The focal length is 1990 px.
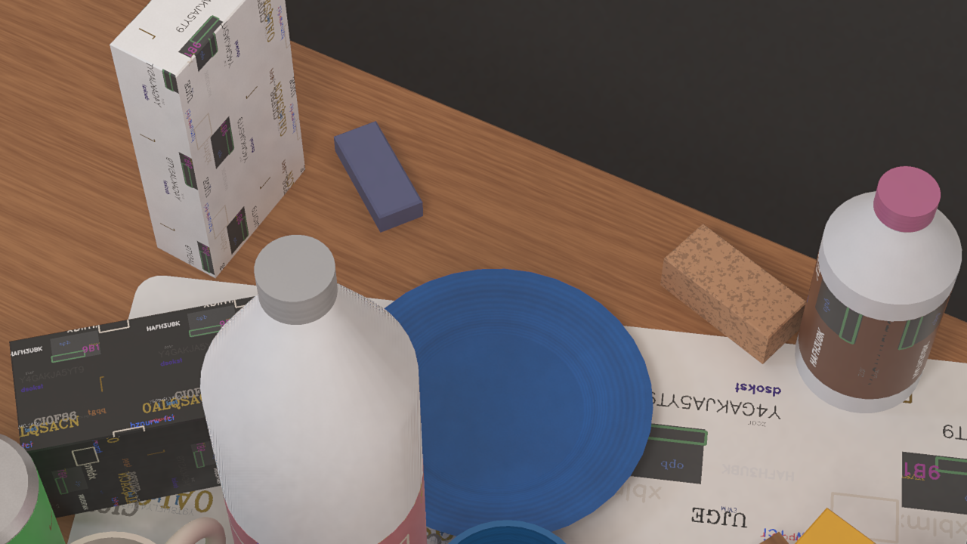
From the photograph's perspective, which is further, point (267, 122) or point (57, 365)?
point (267, 122)

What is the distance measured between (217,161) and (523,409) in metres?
0.208

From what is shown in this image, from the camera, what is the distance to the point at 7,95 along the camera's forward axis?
1.183 meters

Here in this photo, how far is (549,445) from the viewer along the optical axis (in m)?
1.046

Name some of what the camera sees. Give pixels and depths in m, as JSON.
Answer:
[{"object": "box", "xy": [210, 120], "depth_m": 1.017}]

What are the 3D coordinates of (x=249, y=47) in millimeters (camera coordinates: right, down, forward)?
(-120, -115, 1019)

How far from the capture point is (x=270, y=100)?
107.0cm

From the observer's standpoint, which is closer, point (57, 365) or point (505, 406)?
point (57, 365)

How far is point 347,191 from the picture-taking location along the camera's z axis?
3.752ft

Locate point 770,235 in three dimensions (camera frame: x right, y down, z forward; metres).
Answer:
(0.236, -0.030, 1.637)

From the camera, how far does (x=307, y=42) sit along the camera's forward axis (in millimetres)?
1752

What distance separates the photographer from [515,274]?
3.587ft

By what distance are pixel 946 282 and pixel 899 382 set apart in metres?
0.082

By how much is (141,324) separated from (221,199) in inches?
3.80

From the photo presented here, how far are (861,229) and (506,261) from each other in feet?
0.738

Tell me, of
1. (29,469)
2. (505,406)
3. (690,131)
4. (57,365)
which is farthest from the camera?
(690,131)

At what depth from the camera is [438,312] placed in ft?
3.554

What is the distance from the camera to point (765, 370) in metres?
1.076
